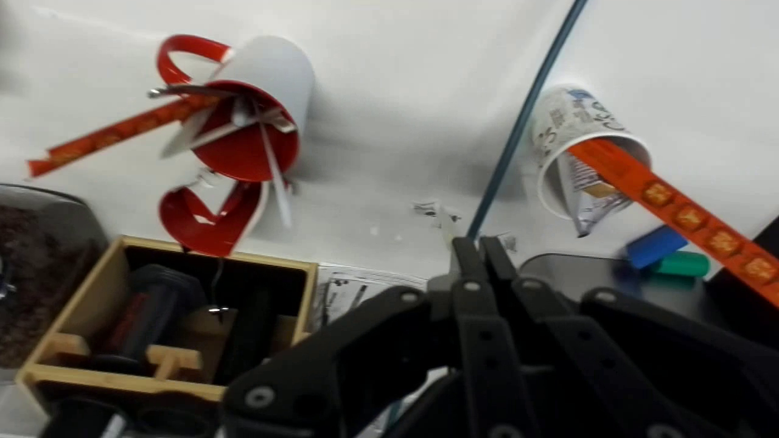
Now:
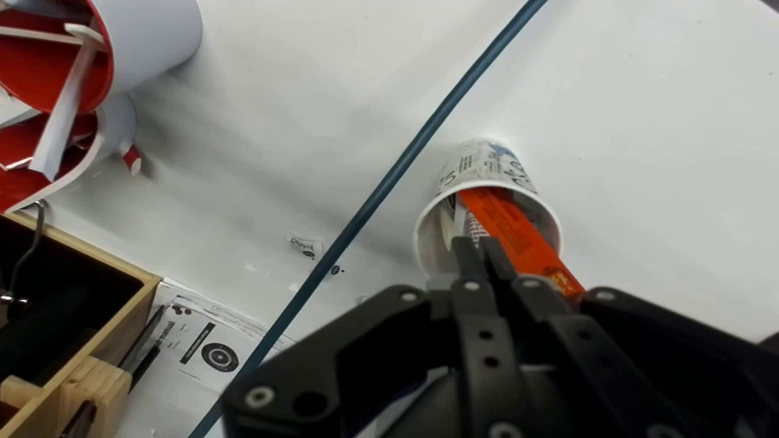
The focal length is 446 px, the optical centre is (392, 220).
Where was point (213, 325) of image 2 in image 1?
[365, 286]
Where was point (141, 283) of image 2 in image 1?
[305, 272]
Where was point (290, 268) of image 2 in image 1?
[417, 227]
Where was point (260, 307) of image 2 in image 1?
[398, 263]
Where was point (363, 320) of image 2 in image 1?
on the gripper
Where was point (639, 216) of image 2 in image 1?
[700, 108]
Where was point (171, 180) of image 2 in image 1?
[312, 191]
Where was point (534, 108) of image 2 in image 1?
[596, 51]
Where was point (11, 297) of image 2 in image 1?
[216, 308]
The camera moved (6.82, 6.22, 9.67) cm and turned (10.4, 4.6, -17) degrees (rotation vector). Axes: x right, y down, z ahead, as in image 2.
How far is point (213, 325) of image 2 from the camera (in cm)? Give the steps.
Same point in image 1: (365, 286)
Lens distortion: small
Without the rotation = (365, 286) rotated by (-10.4, -4.6, 17) degrees = (296, 355)
Parallax in x = 296 - 213 = 83 px
Pixels from centre = 296 - 392 = -96 px
Depth = (focal length * move right - pixels from centre * move ahead) / parallax = (446 * 6.82 - (-96) * 9.67) / 83 = (3041.72 - (-928.32)) / 83 = 3970.04 / 83 = 47.8 cm
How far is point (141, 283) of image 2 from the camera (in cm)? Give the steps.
Same point in image 1: (305, 272)
Lens distortion: small
Without the rotation = (305, 272) rotated by (-10.4, -4.6, 17) degrees = (240, 322)
Parallax in x = 240 - 141 = 99 px
Pixels from centre = 240 - 392 = -152 px
Depth = (focal length * move right - pixels from centre * move ahead) / parallax = (446 * 6.82 - (-152) * 9.67) / 99 = (3041.72 - (-1469.84)) / 99 = 4511.56 / 99 = 45.6 cm
